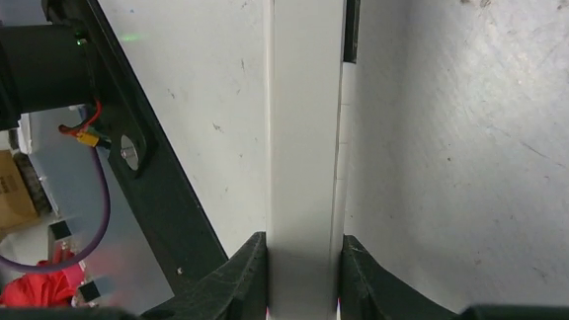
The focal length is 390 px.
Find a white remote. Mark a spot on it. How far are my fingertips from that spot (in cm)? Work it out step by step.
Where the fingertips would meet: at (303, 243), depth ≈ 14.9 cm
White remote: at (303, 107), depth ≈ 10.6 cm
Forward = object depth - fingertip depth = 10.6 - 14.9 = -4.3 cm
Right of the fingertips ≈ 0.1 cm
Down from the fingertips ≈ -4.2 cm
Total distance = √(forward² + right² + down²) = √((-4.3)² + 0.1² + (-4.2)²) = 6.0 cm
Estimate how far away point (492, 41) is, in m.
0.108
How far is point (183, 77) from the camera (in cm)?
23.8
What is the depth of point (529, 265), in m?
0.121
